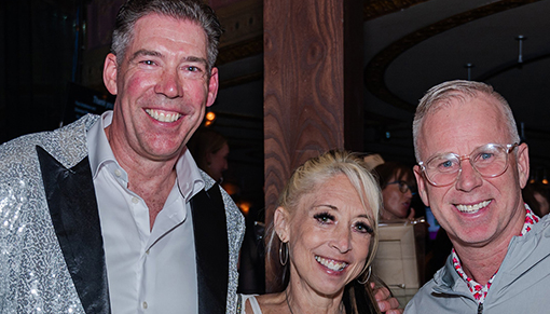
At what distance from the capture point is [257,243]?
3051mm

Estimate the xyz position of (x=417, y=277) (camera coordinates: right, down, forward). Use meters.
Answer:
(0.57, 0.48, 2.53)

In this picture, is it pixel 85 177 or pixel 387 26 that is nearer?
pixel 85 177

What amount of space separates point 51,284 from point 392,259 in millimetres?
1415

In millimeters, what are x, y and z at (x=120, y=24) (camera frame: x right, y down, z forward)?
(-410, -352, 1754)

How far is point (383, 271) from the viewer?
2.50 metres

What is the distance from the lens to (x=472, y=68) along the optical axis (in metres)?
8.27

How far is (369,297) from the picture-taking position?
2.19 m

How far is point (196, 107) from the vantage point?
1.71 metres

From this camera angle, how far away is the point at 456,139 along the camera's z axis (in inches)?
65.4

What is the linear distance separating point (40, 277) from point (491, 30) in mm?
6316

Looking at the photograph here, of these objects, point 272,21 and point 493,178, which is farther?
point 272,21

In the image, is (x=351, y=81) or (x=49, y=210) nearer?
(x=49, y=210)

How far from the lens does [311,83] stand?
7.85 ft

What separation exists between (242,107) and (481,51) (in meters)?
3.92

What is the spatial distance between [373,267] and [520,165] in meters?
0.91

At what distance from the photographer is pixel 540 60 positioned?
7.91 m

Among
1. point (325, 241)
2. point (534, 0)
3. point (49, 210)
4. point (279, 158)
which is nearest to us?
point (49, 210)

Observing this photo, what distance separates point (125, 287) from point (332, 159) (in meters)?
0.89

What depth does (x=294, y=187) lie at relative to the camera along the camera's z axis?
220 centimetres

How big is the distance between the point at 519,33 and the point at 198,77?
609 centimetres

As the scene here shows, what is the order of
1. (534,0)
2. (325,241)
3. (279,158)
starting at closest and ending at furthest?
(325,241) → (279,158) → (534,0)

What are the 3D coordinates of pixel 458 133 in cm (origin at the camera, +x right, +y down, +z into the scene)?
(48, -6, 166)
